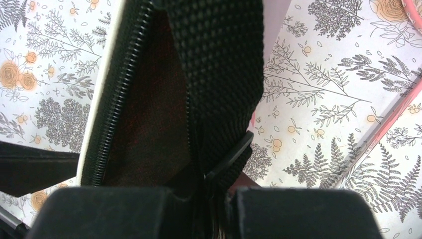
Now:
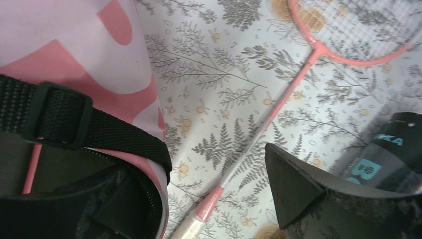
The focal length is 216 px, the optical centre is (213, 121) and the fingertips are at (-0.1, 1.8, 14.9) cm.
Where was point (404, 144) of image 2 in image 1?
out of view
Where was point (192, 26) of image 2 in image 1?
[280, 42]
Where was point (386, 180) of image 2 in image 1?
out of view
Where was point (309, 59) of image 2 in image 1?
out of view
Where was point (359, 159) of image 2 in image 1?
out of view
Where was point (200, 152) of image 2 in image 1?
[292, 173]
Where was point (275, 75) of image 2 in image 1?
[382, 87]
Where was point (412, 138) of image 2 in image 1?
out of view
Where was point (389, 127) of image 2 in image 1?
out of view
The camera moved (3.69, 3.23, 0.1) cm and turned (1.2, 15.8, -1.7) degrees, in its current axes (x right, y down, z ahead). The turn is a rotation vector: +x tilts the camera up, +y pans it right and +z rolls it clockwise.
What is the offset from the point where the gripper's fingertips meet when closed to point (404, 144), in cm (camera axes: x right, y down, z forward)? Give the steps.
In image 1: out of view, so can't triangulate
Estimated depth ≈ 23.8 cm
Right of the camera ≈ 21.5 cm
Down from the camera ≈ 2.5 cm
From the fingertips = (right, down, depth) − fingertips = (21.5, 2.5, 23.8) − (-0.1, 1.8, 14.9) = (21.6, 0.7, 8.9) cm
Between the fingers? no
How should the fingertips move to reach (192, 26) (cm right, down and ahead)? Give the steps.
In image 1: (280, 42)
Lens distortion: small
With the camera's turn undone = (280, 42) rotated by (-1.2, -15.8, 1.7) degrees = (220, 52)
Disparity in x = 220 − 192 = 28 px
Pixels from centre = 220 − 213 = 7 px
Depth = (focal length × move right − pixels from centre × move ahead) / disparity = (216 × 3.69 − 7 × 0.1) / 28 = (797.04 − 0.7) / 28 = 796.34 / 28 = 28.4 cm
Right of the camera = (x − centre x) × depth / focal length = (192 − 213) × 28.4 / 216 = -2.8 cm
Down from the camera = (y − centre y) × depth / focal length = (26 − 121) × 28.4 / 216 = -12.5 cm
From the fingertips = (right, down, depth) − fingertips = (-2.8, -12.5, 28.4) − (-0.1, 1.8, 14.9) = (-2.7, -14.3, 13.5) cm
Between the fingers? no
